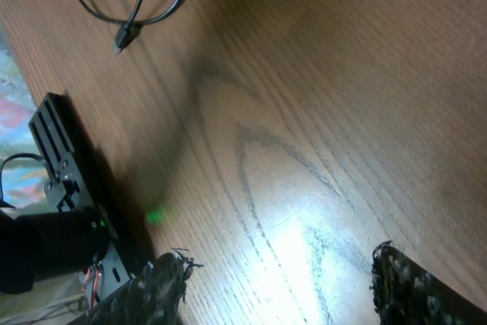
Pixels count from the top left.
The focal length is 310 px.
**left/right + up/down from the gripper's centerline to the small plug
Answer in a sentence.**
The lateral and vertical move bringing the gripper in line with the small plug is 16.4 cm to the left and 6.6 cm up.

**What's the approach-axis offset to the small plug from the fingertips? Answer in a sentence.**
Along the tool axis, the small plug sits beyond the tool tip by 30.9 cm.

